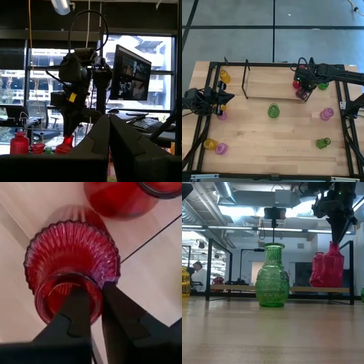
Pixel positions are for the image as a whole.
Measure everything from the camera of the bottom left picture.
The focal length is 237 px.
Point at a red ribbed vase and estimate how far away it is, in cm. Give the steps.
Location: (72, 261)
Edges: (28, 286), (118, 256)
Size in pixels = sqrt((118 - 28)^2 + (286 - 256)^2) = 95 px
Physical size ≈ 5.1 cm
Depth = focal length * physical size / size in pixels = 237 * 5.1 / 95 = 12.7 cm
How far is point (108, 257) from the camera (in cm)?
12.0
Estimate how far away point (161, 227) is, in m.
0.241
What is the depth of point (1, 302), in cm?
28.1
